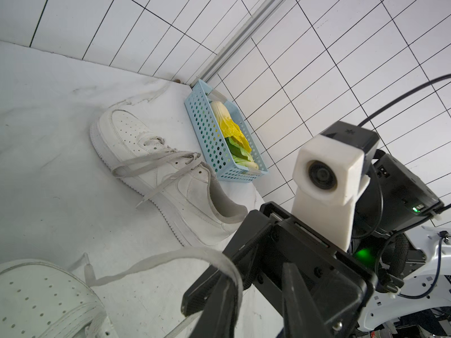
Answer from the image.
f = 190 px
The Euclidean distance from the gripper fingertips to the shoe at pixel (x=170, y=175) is 22.7 centimeters.
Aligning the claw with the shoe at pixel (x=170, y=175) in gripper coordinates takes 11.7 centimeters left and 4.8 centimeters down.
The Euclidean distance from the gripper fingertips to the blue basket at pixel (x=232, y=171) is 39.8 centimeters.
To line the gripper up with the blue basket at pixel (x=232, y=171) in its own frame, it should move 4.0 centimeters left and 13.7 centimeters down.
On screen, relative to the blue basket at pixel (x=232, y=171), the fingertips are lower.
